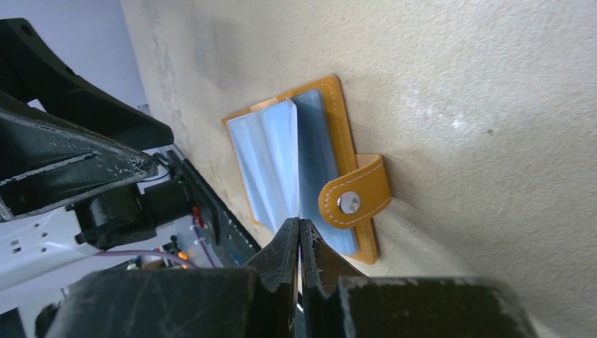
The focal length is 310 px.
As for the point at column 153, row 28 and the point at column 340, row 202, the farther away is the point at column 153, row 28.
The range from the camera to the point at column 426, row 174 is 12.6 centimeters.
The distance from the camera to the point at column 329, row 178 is 16.8 centimeters.
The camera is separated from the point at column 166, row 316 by 3.0 centimeters.
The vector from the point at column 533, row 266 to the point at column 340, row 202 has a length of 7.1 centimeters.
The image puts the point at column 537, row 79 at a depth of 8.5 centimeters.
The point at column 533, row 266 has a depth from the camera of 10.3 centimeters.
